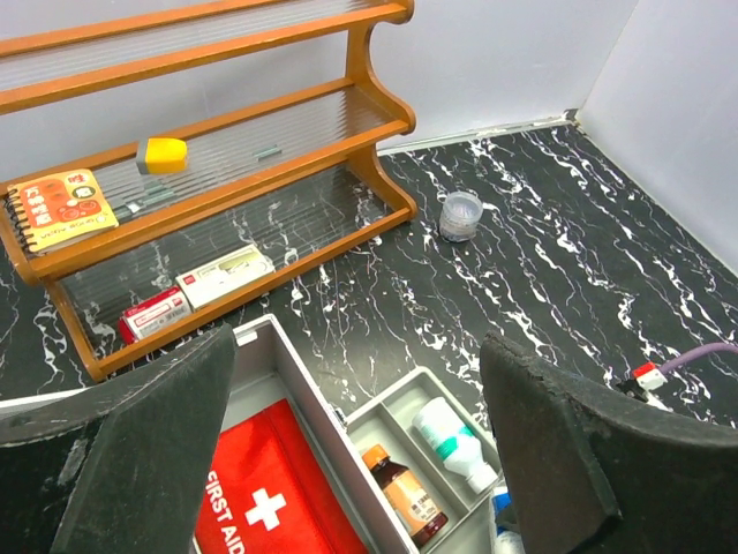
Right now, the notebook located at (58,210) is 433mm from the gripper tips.
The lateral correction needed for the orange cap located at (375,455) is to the right.
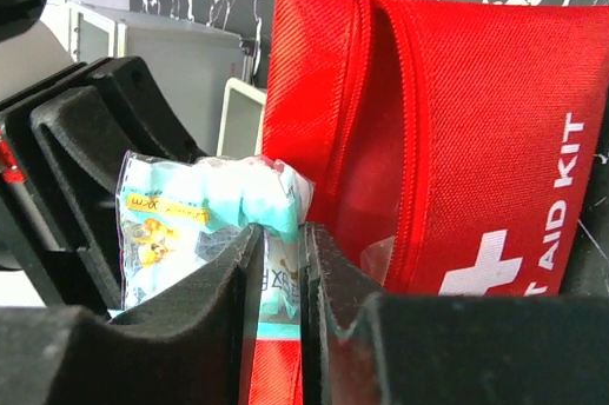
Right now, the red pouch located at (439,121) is 60mm from the gripper tips.
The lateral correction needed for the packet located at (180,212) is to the left.
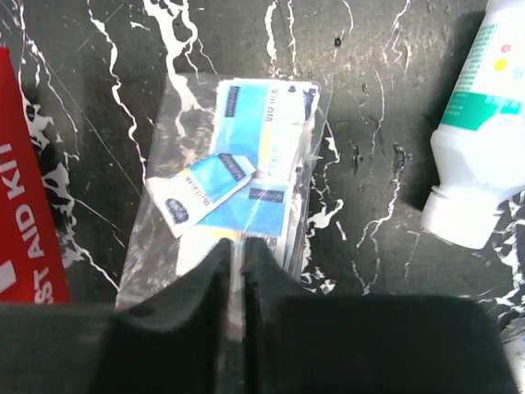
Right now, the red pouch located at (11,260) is 103mm from the gripper tips.
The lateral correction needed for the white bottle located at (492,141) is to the right.
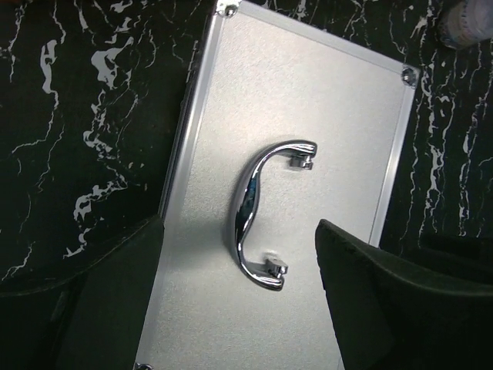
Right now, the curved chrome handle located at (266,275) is 62mm from the gripper tips.
